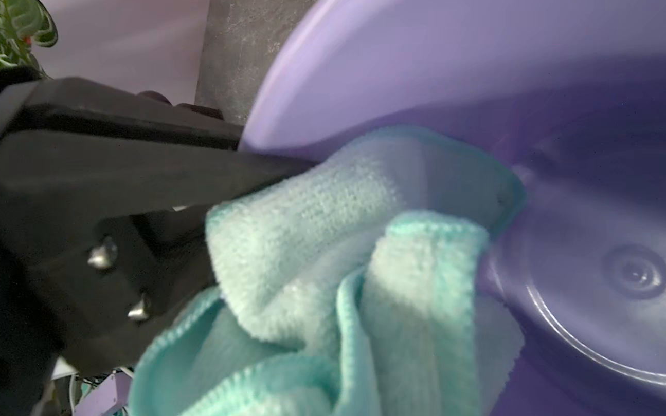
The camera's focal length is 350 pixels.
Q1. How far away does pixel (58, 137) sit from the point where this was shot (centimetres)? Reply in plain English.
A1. Depth: 7.9 cm.

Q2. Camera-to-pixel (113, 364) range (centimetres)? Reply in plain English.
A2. Close to 9.3 cm.

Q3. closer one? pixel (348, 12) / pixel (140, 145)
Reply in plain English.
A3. The closer one is pixel (348, 12).

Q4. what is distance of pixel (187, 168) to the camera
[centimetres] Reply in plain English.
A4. Depth: 7.4 cm.

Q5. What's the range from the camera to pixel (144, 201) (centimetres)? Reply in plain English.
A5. About 7.5 cm from the camera.

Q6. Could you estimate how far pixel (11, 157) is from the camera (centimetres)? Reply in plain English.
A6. I'd estimate 6.9 cm.

